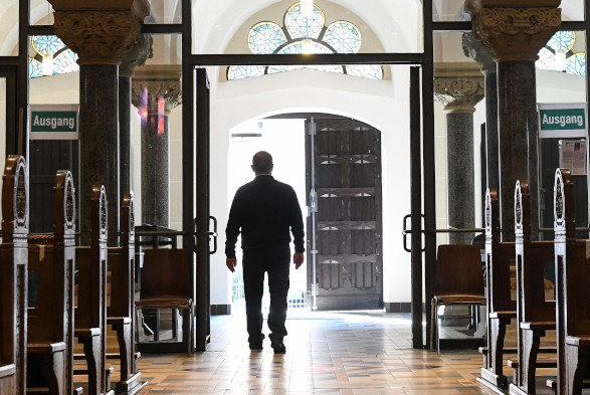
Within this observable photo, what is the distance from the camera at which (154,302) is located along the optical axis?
304 inches

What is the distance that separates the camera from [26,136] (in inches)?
316

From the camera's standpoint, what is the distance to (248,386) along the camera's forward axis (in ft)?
20.1

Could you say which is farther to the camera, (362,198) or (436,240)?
(362,198)

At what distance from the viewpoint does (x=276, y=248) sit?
7.87 m

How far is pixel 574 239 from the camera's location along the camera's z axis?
457 centimetres

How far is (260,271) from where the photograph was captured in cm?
791

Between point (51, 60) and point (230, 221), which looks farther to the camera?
point (51, 60)

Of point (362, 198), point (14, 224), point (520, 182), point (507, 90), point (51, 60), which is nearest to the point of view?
point (14, 224)

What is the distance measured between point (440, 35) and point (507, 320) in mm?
2986

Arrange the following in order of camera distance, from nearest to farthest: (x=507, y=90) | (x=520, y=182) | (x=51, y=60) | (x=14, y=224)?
(x=14, y=224), (x=520, y=182), (x=507, y=90), (x=51, y=60)

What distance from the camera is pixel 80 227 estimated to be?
773cm

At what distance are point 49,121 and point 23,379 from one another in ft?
14.6

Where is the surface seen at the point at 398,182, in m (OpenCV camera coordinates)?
(1.38, -0.20, 14.08)

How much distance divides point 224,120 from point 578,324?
10.00 m

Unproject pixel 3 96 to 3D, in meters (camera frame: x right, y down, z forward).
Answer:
(-2.24, -0.77, 8.11)

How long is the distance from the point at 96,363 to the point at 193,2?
426 centimetres

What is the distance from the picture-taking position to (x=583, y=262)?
4661mm

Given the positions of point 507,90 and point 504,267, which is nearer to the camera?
point 504,267

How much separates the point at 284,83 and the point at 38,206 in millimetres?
4440

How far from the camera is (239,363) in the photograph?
7315 mm

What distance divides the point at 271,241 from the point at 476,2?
231 cm

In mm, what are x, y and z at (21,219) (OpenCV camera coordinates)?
(-1009, 81, 3911)
